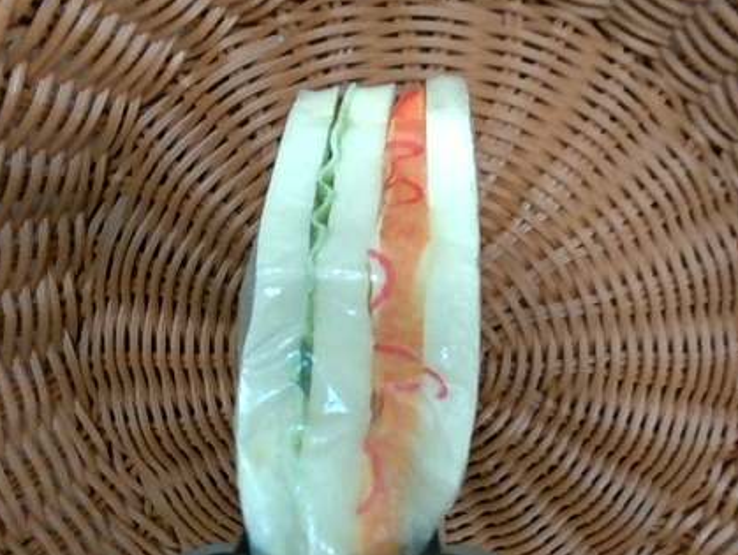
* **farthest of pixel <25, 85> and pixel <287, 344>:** pixel <25, 85>
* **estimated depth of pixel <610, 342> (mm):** 211
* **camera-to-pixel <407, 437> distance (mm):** 129
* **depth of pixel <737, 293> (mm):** 206
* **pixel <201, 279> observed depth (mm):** 218
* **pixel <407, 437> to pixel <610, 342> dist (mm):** 107
